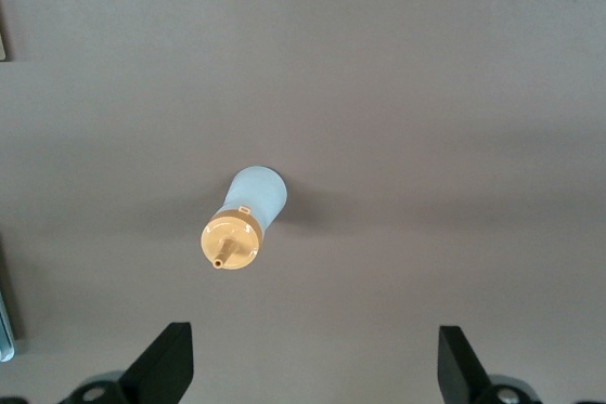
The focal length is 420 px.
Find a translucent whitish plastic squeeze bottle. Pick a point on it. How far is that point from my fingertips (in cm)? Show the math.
Where the fingertips would meet: at (318, 334), depth ≈ 16.4 cm
Translucent whitish plastic squeeze bottle: at (255, 198), depth ≈ 43.2 cm
Ahead = object depth - fingertip depth = 43.2 - 16.4 = 26.8 cm
Right of the fingertips ≈ -8.3 cm
Down from the fingertips ≈ -4.2 cm
Distance = √(ahead² + right² + down²) = √(26.8² + (-8.3)² + (-4.2)²) = 28.4 cm
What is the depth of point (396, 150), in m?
0.519
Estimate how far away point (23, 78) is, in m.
0.495
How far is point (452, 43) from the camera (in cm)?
48.3
